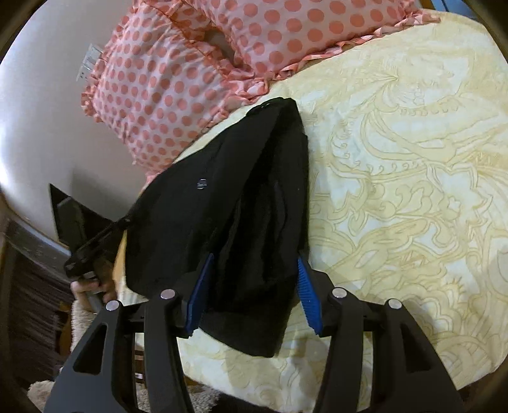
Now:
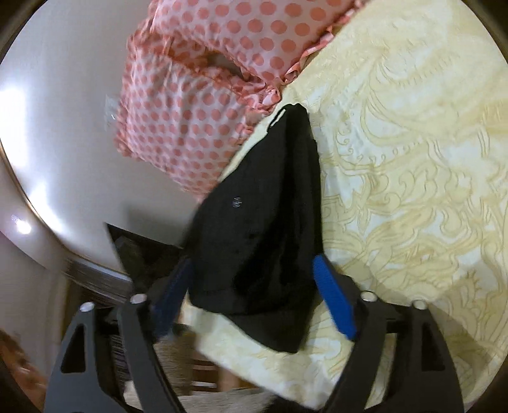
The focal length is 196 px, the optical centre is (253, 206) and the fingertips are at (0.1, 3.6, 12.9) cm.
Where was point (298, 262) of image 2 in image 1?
[281, 257]
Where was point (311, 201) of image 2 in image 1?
[302, 193]
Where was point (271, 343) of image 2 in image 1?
[236, 343]
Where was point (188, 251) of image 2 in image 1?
[132, 229]
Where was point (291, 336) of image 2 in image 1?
[263, 337]
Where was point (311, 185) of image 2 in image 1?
[303, 179]
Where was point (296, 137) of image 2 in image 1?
[286, 129]
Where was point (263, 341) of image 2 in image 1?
[225, 341]
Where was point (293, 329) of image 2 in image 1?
[265, 329]
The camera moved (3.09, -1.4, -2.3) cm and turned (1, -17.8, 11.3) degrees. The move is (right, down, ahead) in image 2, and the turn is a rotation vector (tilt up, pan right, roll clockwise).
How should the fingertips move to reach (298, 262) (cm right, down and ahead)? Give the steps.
In image 1: (281, 257)
Lens distortion: small
With the camera's turn undone = (281, 257) rotated by (-1, 17.8, -11.3) degrees = (360, 253)
Parallax in x = 360 - 298 = 62 px
Pixels from centre = 360 - 253 = 107 px
Depth = (focal length × move right - pixels from centre × move ahead) / parallax = (196 × 3.09 - 107 × (-2.3)) / 62 = (605.64 - (-246.1)) / 62 = 851.74 / 62 = 13.7 cm
Right of the camera ≈ 3.3 cm
Down from the camera ≈ 4.1 cm
Offset = (right, down, depth) - fingertips = (3.3, 4.1, 13.7) - (0.1, 3.6, 12.9) = (3.2, 0.5, 0.8) cm
Is that point where the fingertips would close? maybe
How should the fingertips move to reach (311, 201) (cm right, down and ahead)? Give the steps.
In image 1: (302, 193)
Lens distortion: small
With the camera's turn undone = (302, 193) rotated by (-1, 17.8, -11.3) degrees = (370, 178)
Parallax in x = 370 - 311 = 59 px
Pixels from centre = 370 - 253 = 117 px
Depth = (focal length × move right - pixels from centre × move ahead) / parallax = (196 × 3.09 - 117 × (-2.3)) / 59 = (605.64 - (-269.1)) / 59 = 874.74 / 59 = 14.8 cm
Right of the camera = (x - centre x) × depth / focal length = (311 - 253) × 14.8 / 196 = 4.4 cm
Down from the camera = (y - centre y) × depth / focal length = (201 - 206) × 14.8 / 196 = -0.4 cm
Offset = (right, down, depth) - fingertips = (4.4, -0.4, 14.8) - (0.1, 3.6, 12.9) = (4.3, -4.0, 1.9) cm
Is that point where the fingertips would close? no
